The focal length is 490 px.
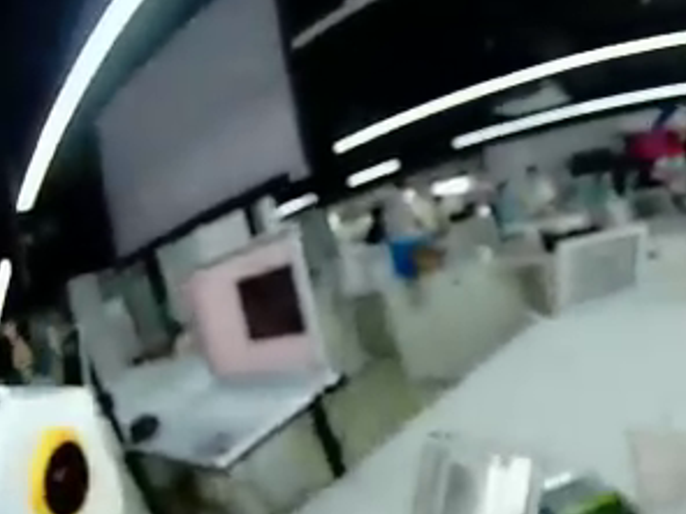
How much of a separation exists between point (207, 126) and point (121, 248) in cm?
38.5

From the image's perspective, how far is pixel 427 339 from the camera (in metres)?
3.080

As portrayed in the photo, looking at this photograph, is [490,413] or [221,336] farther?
[221,336]

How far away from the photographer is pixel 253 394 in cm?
80.0

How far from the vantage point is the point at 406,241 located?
3.261 meters

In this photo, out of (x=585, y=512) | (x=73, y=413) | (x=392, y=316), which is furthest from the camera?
(x=392, y=316)

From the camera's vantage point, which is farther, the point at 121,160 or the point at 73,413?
the point at 121,160

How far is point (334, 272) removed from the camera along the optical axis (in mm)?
3836

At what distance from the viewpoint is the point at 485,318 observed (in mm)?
2783

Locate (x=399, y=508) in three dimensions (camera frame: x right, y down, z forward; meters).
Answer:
(0.062, 0.306, 0.543)

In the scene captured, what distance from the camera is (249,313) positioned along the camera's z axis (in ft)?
2.821

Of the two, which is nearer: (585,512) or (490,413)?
(585,512)

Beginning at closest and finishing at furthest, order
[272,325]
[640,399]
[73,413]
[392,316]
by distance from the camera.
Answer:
1. [73,413]
2. [640,399]
3. [272,325]
4. [392,316]

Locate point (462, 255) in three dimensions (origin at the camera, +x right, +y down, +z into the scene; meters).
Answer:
(0.768, -0.015, 3.133)

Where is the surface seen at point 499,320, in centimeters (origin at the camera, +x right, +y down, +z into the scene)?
(91.1, 36.3, 275.2)

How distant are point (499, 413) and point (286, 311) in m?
0.385

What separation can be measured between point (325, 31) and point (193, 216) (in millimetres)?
2995

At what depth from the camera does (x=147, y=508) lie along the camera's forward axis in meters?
1.485

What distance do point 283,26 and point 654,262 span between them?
84.51 inches

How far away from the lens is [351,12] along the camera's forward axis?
10.224 feet

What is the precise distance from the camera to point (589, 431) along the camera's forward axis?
22.25 inches

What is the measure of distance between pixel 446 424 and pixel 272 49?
0.635 m

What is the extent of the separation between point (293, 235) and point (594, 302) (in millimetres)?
1505
